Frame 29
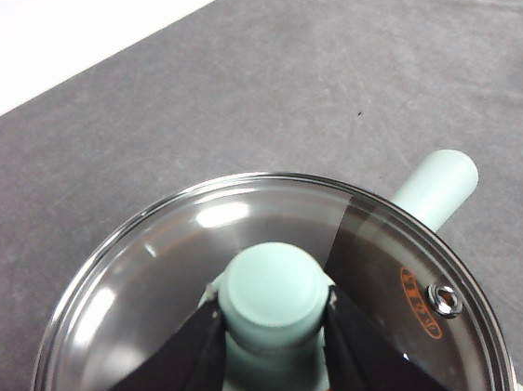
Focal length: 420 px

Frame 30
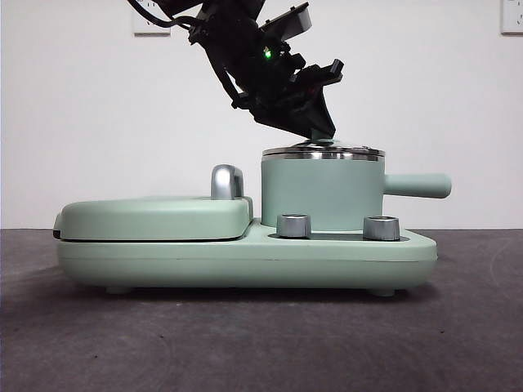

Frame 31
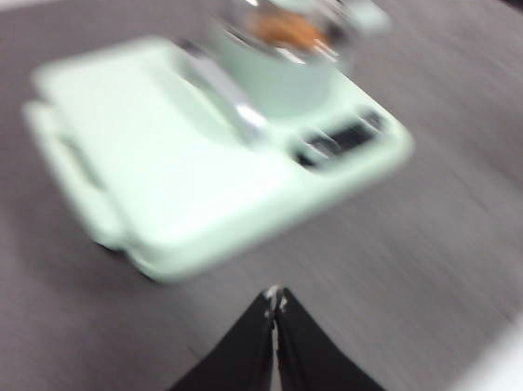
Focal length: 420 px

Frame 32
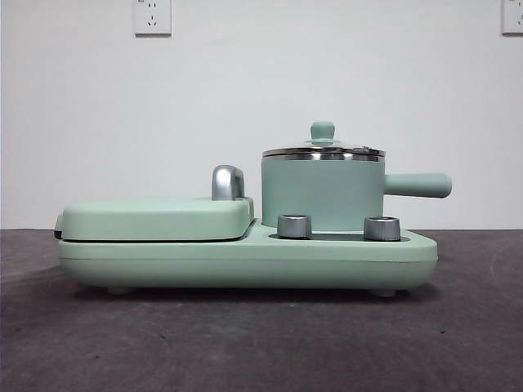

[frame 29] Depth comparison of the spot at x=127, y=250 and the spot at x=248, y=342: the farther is the spot at x=127, y=250.
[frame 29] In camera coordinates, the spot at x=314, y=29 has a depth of 54.4 cm.
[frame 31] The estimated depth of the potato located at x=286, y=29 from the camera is 44.5 cm.
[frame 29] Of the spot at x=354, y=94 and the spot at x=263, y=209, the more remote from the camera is the spot at x=354, y=94.
